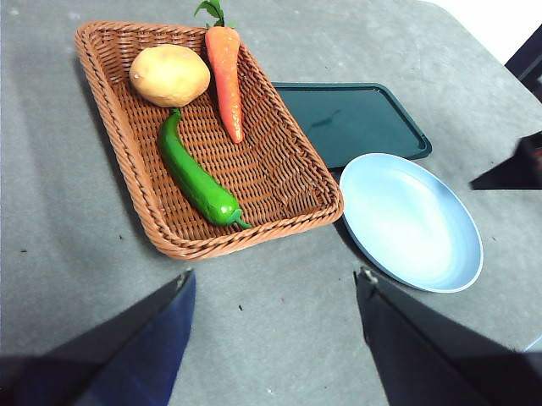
Prompt: Give the depth of the point at (235, 304) relative to the camera. In millimeters, please.
Response: 342

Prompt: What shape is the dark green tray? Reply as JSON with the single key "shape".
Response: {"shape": "rectangle with rounded corners"}

Prompt: How much distance separates the camera from the carrot at (226, 63)? In millimeters, please.
Response: 437

Prompt: Determine whether the potato at (170, 75) is positioned at a distance of less than 200 millimeters from the camera. True or false?
Response: false

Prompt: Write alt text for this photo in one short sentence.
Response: A wicker basket of vegetables sits on a gray surface beside a dark tray and a pale blue dish.

Prompt: How far is the carrot at (226, 63) located from the potato at (170, 75)? In millimeters, please.
Response: 73

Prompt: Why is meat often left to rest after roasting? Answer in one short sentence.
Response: Resting helps the meat keep more of its juices when it is cut.

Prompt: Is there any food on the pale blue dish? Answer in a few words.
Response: No, it's empty.

